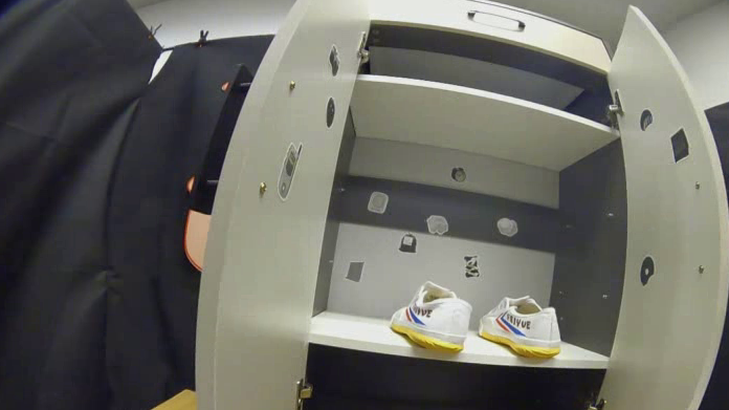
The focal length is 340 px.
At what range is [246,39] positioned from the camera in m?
1.04

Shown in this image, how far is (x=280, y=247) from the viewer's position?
0.955 ft

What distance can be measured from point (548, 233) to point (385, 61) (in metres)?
0.58

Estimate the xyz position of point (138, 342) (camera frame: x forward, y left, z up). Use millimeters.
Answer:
(768, 696, -421)

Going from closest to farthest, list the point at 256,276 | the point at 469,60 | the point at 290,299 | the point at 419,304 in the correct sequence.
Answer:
the point at 256,276
the point at 290,299
the point at 419,304
the point at 469,60

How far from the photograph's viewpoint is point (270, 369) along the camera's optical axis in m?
0.27

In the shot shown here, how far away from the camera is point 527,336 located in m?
0.40

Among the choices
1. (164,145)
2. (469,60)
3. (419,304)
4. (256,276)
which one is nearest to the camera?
(256,276)

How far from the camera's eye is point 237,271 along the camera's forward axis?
0.21 meters

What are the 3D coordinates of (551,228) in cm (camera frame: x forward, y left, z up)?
(70.7, -44.0, -4.1)

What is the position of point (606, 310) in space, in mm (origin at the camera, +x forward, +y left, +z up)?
(451, -429, -184)

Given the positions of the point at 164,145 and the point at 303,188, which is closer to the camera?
the point at 303,188

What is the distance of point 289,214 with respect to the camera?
307mm

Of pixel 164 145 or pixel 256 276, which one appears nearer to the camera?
pixel 256 276

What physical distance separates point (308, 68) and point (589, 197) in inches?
23.41

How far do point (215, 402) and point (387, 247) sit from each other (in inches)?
22.70

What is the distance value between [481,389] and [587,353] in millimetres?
322

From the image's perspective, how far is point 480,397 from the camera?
648 mm

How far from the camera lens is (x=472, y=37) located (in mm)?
561

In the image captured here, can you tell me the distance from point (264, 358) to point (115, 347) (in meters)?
0.85

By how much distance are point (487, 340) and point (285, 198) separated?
459 mm

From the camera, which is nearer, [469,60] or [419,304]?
[419,304]

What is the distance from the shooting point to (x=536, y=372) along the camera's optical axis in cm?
64.1
